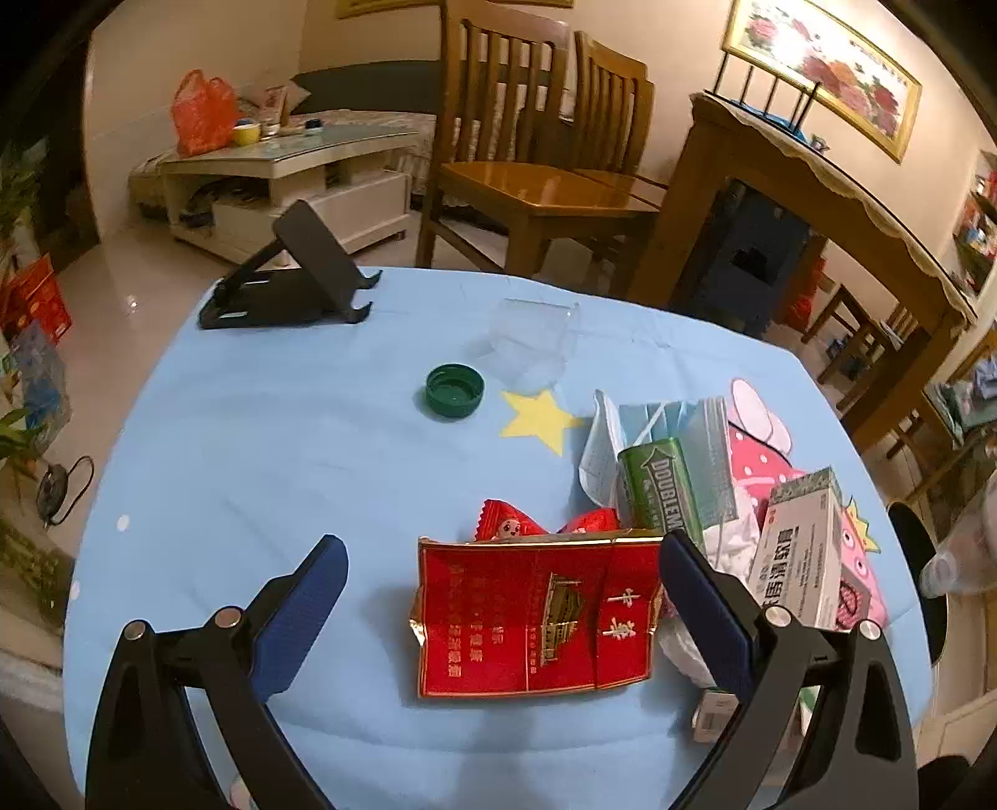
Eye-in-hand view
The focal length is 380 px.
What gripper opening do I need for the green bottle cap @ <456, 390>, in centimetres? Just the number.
3.3

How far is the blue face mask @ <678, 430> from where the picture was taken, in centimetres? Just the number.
17.9

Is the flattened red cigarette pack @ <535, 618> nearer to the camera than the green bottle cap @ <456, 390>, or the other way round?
flattened red cigarette pack

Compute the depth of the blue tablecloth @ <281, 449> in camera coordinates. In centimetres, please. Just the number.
17.5

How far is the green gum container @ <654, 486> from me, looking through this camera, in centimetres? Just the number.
15.6

